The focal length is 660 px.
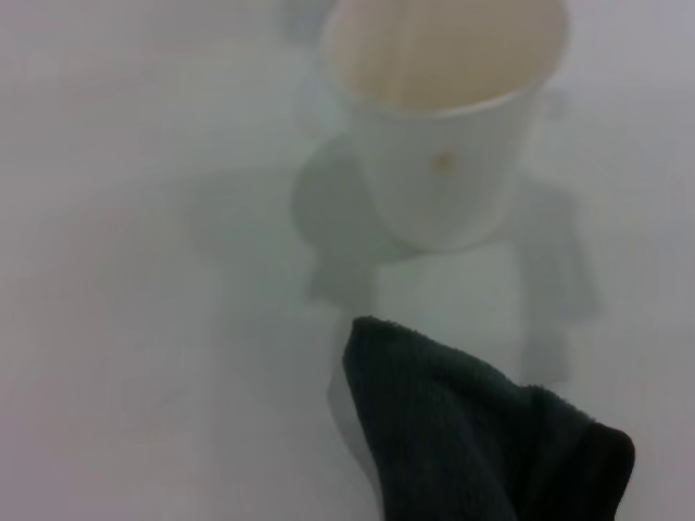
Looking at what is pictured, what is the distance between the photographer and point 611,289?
0.231 metres

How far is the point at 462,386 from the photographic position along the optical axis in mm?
205

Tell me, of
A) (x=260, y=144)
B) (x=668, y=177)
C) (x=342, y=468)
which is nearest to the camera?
(x=342, y=468)

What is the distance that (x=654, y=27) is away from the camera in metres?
0.295

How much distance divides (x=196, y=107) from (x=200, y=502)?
17.5 cm

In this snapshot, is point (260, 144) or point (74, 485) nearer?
point (74, 485)

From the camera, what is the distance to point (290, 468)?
212 mm

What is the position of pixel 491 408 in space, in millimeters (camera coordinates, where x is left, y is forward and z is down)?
(-46, 203, 44)

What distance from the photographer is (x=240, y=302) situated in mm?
246

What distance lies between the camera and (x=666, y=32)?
0.293 meters

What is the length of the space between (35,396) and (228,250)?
86 mm

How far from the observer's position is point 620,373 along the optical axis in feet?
0.707

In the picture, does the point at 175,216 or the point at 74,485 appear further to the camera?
the point at 175,216

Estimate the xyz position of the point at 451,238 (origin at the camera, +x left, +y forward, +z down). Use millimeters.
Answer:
(-40, 240, -9)

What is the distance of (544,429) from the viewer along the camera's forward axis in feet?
0.651

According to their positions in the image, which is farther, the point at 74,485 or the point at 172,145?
the point at 172,145

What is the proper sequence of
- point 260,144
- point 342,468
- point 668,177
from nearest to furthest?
point 342,468 → point 668,177 → point 260,144

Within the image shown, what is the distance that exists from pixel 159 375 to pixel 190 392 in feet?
0.046

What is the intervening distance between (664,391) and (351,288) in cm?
10.8

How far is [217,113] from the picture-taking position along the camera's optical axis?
0.300 metres

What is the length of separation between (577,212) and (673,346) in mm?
60

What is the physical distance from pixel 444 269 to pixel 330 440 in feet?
0.245

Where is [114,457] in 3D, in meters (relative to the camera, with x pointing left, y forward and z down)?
(0.075, 0.221, 0.064)
